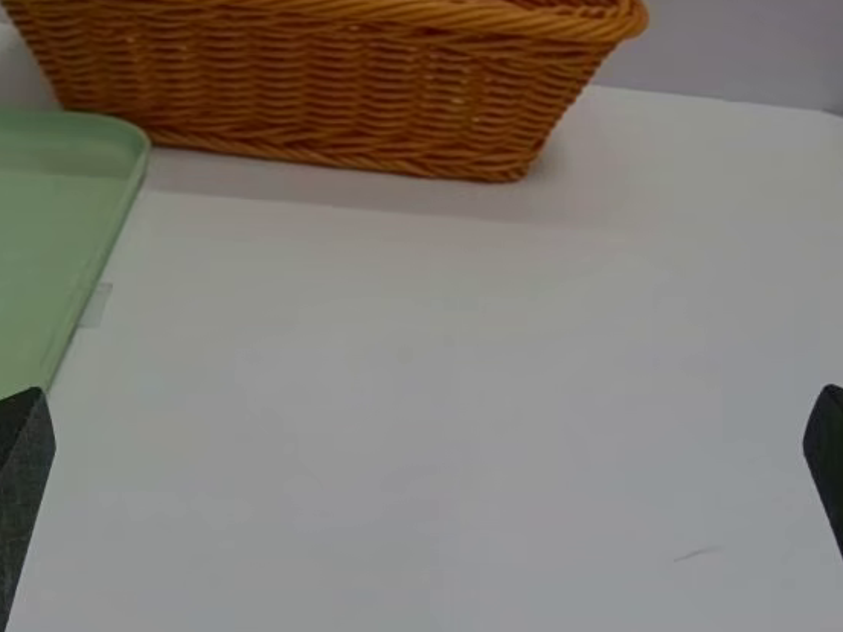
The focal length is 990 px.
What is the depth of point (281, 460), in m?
0.298
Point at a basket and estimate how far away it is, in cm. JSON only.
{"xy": [253, 64], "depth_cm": 42.2}
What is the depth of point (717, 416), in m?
0.336
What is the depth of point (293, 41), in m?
0.409
